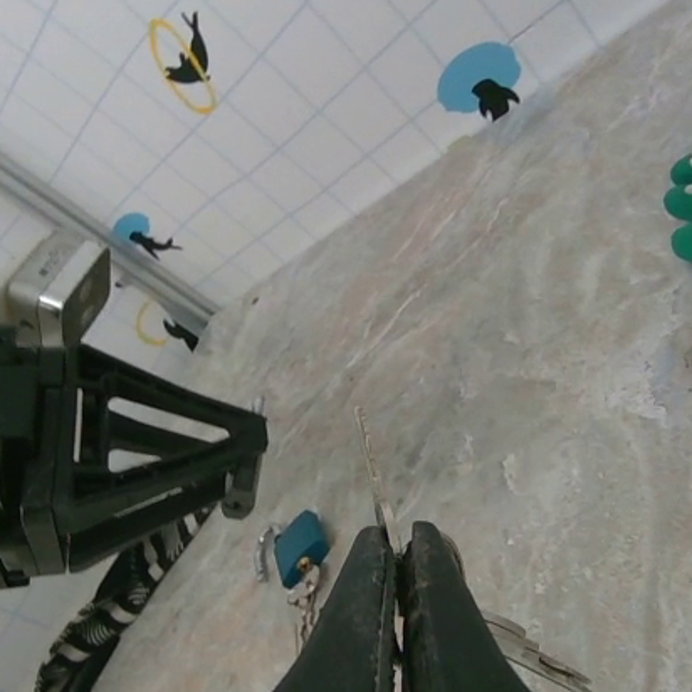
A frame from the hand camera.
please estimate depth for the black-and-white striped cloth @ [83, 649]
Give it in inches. Looks like 21.4 inches.
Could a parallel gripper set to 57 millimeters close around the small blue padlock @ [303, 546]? yep
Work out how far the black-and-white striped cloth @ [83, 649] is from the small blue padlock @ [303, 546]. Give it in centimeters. Approximately 28.3 centimeters.
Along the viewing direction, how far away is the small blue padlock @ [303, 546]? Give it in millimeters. I'd estimate 401 millimeters.
